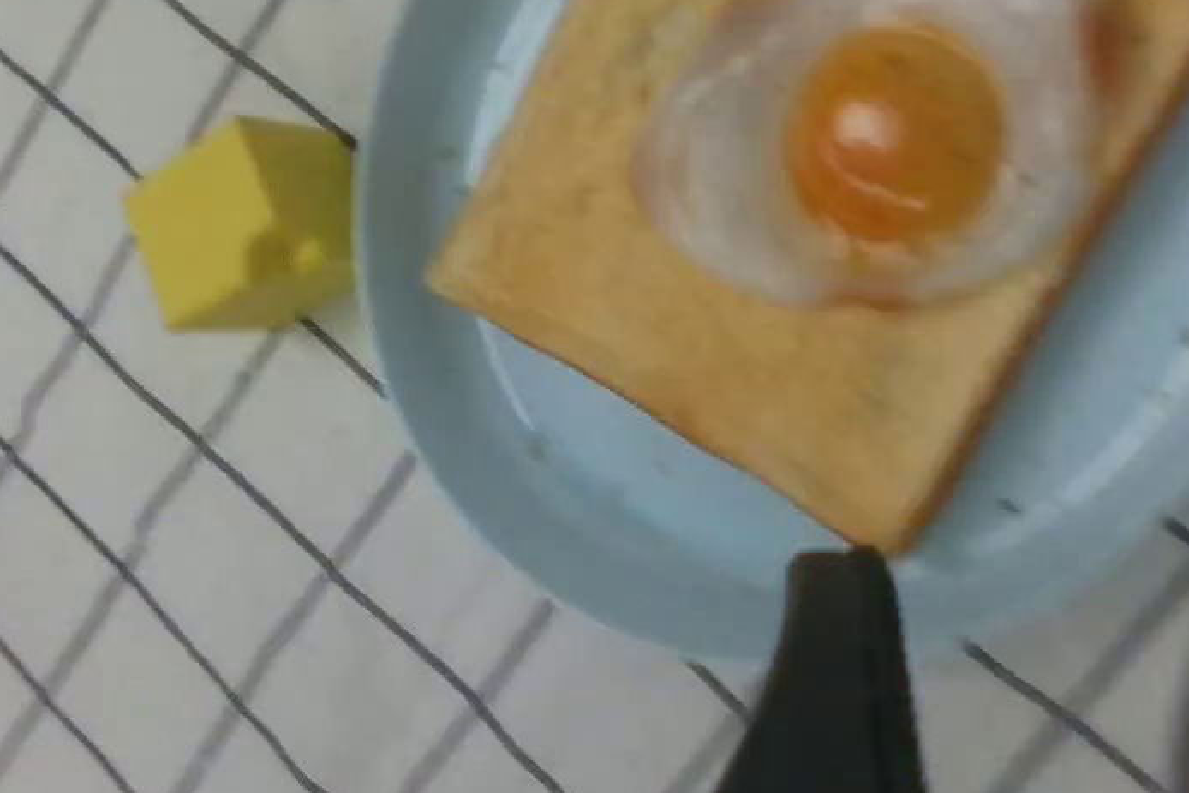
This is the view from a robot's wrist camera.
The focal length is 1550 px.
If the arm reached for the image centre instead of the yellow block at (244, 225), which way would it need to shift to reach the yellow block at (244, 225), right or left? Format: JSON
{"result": "left"}
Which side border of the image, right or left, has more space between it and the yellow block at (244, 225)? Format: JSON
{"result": "right"}
